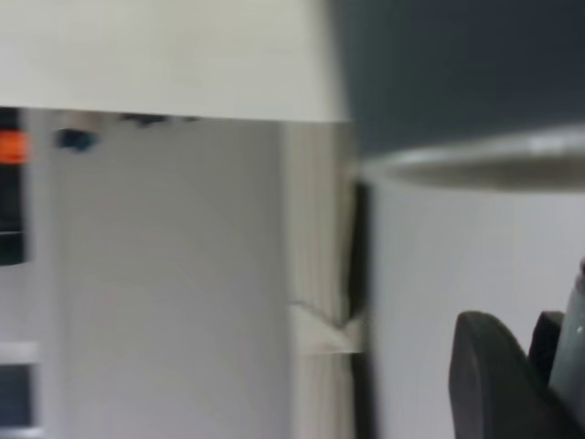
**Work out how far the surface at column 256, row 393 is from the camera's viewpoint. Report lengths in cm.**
About 154.2 cm.

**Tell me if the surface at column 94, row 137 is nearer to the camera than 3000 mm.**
yes

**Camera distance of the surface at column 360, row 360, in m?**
Roughly 1.274 m from the viewpoint.

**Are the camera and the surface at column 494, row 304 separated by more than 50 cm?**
yes

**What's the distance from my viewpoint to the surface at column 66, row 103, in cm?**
Estimated at 55.4 cm.

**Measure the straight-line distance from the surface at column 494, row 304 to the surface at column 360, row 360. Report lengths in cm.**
I get 60.9 cm.

